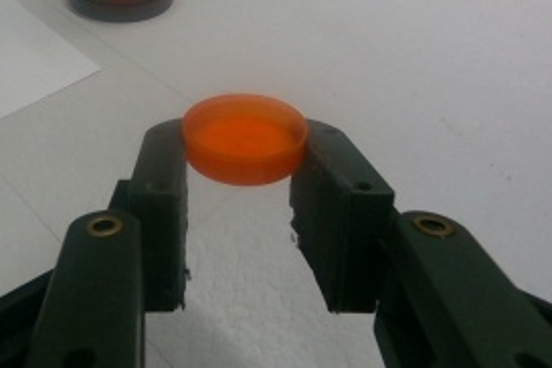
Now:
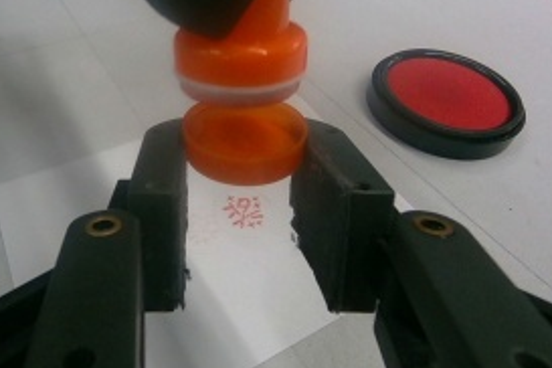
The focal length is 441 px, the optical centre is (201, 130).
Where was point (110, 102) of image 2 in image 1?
out of view
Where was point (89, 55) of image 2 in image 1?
out of view
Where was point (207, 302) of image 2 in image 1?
out of view
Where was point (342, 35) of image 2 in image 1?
out of view
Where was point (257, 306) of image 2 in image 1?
out of view
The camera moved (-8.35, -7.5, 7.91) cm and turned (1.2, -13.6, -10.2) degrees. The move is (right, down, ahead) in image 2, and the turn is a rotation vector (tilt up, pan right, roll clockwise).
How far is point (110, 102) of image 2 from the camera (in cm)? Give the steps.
In image 1: out of view, so can't triangulate
Depth by eye ≈ 21.6 cm
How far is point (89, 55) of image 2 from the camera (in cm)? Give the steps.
In image 1: out of view, so can't triangulate
Depth by eye ≈ 24.2 cm
